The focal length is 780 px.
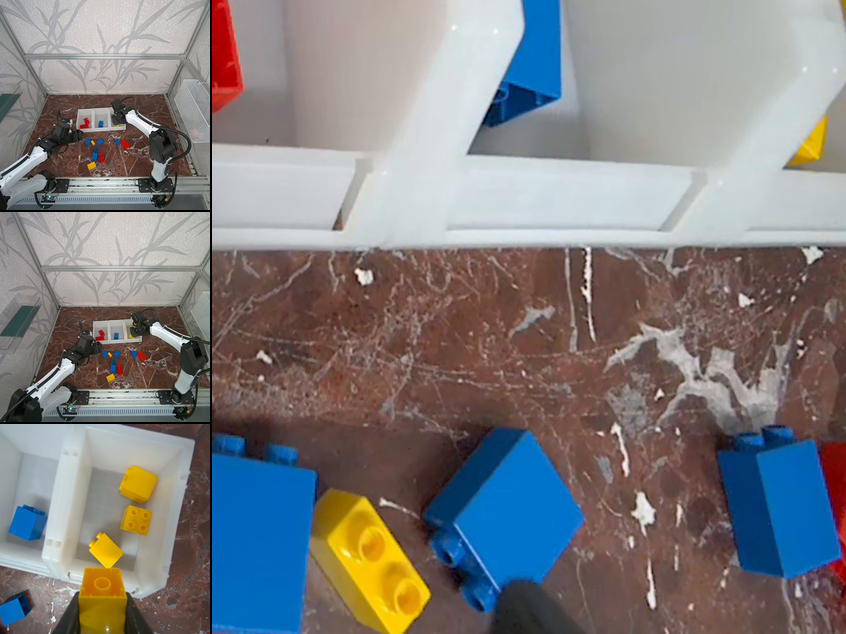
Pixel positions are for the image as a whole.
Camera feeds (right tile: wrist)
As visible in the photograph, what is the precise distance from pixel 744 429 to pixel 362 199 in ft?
0.658

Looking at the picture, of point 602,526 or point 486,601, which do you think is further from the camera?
point 602,526

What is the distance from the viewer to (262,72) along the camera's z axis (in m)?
0.224

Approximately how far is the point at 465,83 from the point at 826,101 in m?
0.128

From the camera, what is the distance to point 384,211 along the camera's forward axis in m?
0.206

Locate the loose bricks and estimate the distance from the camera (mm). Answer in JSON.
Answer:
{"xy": [241, 549], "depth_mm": 196}

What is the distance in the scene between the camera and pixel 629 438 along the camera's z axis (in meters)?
0.313

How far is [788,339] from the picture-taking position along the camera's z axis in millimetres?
378

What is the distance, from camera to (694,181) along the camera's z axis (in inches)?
11.02

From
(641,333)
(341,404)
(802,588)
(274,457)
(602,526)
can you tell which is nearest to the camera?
(274,457)

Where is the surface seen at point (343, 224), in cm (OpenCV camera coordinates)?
(-4.6, -2.1, 20.3)

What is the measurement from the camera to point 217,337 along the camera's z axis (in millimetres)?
210

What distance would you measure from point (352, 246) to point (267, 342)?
0.128 ft

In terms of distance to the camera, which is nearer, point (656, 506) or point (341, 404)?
point (341, 404)

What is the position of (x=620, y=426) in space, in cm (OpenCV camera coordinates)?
(2.6, 3.4, 31.1)

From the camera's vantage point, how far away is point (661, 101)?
291 millimetres

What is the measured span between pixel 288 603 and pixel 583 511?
10.1 cm

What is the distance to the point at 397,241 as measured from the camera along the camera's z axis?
21.8 cm
